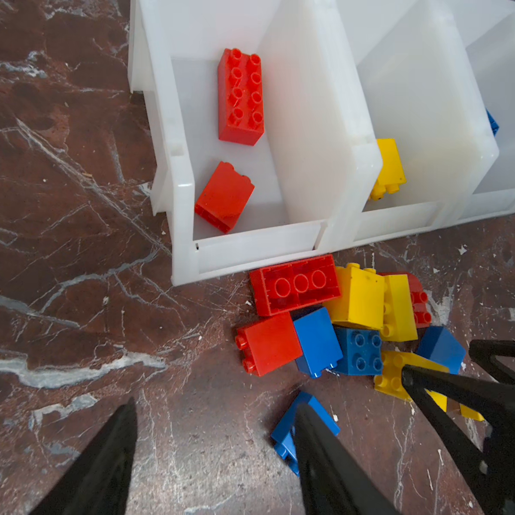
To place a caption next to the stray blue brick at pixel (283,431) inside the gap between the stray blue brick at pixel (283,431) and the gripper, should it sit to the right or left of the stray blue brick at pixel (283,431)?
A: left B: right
A
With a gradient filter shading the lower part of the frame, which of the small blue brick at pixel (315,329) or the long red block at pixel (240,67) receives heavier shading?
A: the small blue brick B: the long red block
A
